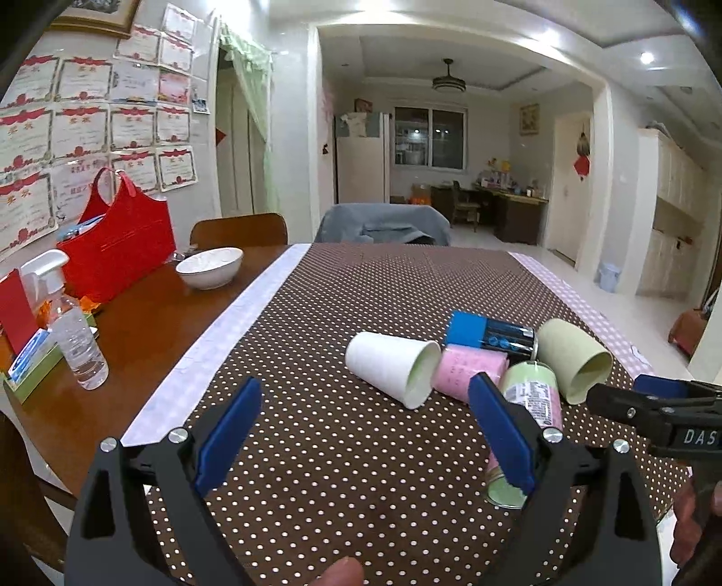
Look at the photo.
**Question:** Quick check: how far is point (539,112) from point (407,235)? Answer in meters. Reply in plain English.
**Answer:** The vector from point (539,112) to point (407,235) has a length of 4.221 m.

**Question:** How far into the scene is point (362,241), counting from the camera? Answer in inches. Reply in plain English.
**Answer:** The camera is separated from point (362,241) by 38.8 in.

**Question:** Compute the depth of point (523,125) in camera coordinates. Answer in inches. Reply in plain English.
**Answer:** The z-distance from the camera to point (523,125) is 136.4 in.

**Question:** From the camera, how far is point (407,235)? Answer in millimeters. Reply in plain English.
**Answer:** The range from the camera to point (407,235) is 1009 mm.

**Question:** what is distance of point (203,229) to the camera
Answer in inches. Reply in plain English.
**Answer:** Point (203,229) appears at a camera distance of 38.0 in.

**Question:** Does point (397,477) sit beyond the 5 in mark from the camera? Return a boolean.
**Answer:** True

